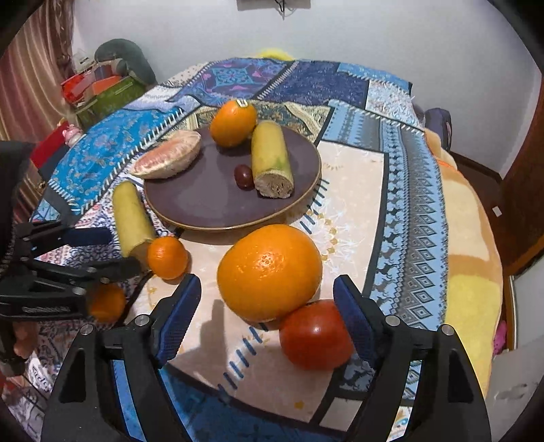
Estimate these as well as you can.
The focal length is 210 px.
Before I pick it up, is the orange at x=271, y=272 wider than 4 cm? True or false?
True
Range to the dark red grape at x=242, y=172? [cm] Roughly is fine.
20 cm
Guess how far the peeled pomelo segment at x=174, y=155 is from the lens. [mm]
207 mm
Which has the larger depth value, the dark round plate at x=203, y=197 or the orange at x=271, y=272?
The dark round plate
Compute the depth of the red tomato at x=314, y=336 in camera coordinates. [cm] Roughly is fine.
10 cm
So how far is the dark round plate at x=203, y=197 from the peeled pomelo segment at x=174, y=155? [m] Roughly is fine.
0.06 m
